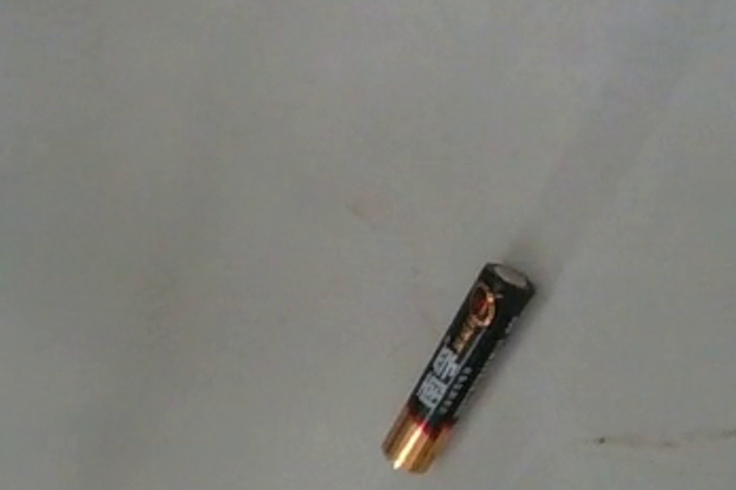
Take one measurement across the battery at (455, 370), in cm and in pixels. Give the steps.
Actual size ~ 4.5 cm
Endpoints: (396, 469), (515, 270)
Size in pixels = sqrt((515 - 396)**2 + (469 - 270)**2) = 232 px
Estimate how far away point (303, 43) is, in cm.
17.0
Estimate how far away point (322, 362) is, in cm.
17.6
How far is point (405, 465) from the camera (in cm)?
15.9
